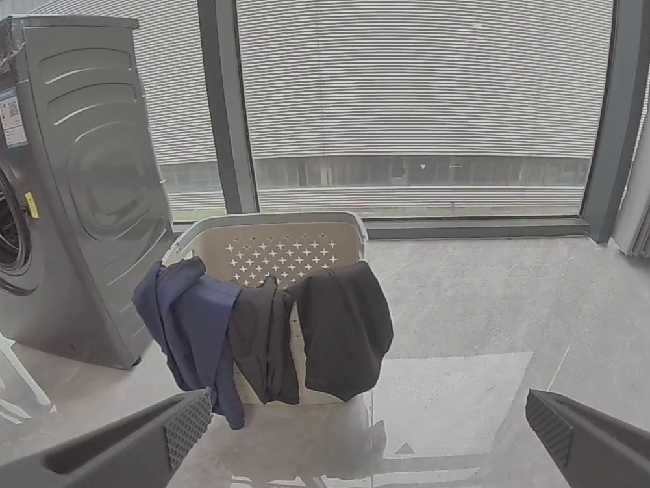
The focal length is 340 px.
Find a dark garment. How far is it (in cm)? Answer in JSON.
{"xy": [343, 309], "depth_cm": 51.4}
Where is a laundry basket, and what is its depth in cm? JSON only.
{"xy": [296, 244], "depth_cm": 77.0}
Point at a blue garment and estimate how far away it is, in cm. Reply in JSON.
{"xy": [184, 306], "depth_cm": 49.2}
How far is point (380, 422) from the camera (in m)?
0.649
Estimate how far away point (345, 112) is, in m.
1.222
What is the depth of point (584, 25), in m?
1.019
